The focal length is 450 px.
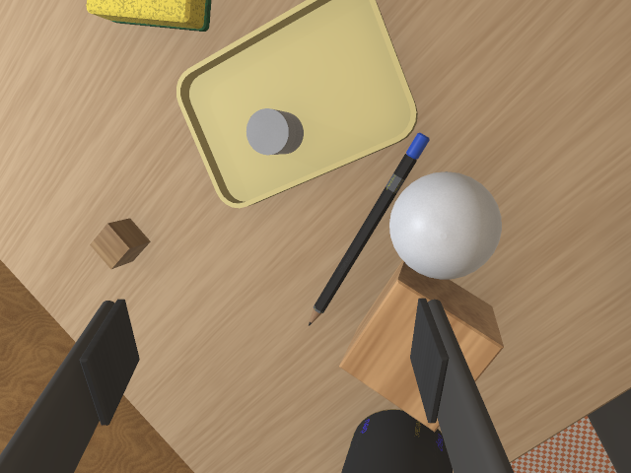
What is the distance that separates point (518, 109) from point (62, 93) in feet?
0.996

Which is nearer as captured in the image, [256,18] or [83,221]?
[256,18]

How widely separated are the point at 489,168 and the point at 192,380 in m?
0.256

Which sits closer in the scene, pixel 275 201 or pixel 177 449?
pixel 275 201

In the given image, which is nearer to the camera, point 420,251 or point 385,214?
point 420,251

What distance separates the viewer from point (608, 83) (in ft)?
0.746

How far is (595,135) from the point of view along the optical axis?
23.4cm

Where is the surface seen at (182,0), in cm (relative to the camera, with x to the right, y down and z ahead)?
(-7.6, -13.5, 25.4)

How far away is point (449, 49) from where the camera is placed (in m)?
0.245

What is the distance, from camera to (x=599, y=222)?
24.1 cm

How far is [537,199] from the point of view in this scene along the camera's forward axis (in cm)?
24.7

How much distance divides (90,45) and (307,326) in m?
0.243

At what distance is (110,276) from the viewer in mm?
339

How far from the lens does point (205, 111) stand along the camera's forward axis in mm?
288

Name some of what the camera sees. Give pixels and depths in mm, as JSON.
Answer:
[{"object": "ball", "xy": [446, 225], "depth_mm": 209}, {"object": "pencil", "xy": [370, 224], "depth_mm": 268}, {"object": "block", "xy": [394, 330], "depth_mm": 223}, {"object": "tray", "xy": [306, 80], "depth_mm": 267}, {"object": "cylinder", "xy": [274, 132], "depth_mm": 249}]

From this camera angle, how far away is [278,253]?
29.7 centimetres

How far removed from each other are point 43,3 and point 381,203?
0.273m

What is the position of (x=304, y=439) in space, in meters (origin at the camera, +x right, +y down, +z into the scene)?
(-0.008, 0.146, 0.320)
